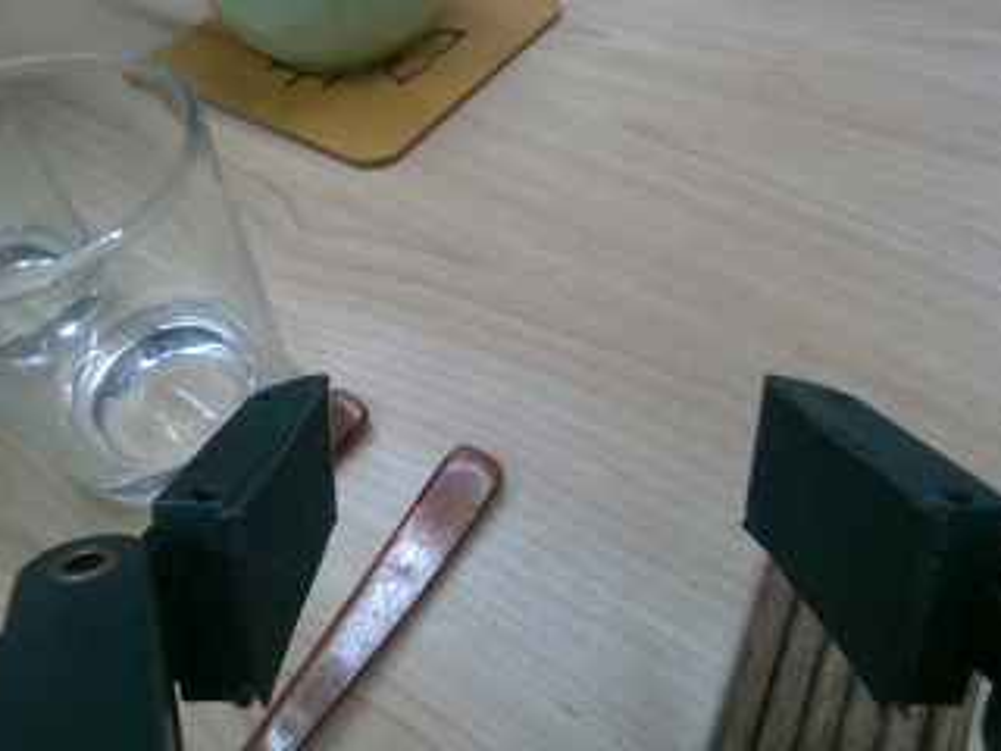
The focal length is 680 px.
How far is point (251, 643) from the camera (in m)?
0.071
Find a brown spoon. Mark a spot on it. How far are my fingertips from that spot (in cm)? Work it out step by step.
Where the fingertips would meet: pixel (536, 415), depth ≈ 11.2 cm
Brown spoon: pixel (464, 483), depth ≈ 16.7 cm
Ahead = object depth - fingertip depth = 16.7 - 11.2 = 5.5 cm
Right of the fingertips ≈ -1.3 cm
Down from the fingertips ≈ 2.0 cm
Straight-line distance = √(ahead² + right² + down²) = √(5.5² + (-1.3)² + 2.0²) = 6.0 cm
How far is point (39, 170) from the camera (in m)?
0.164
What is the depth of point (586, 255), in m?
0.219
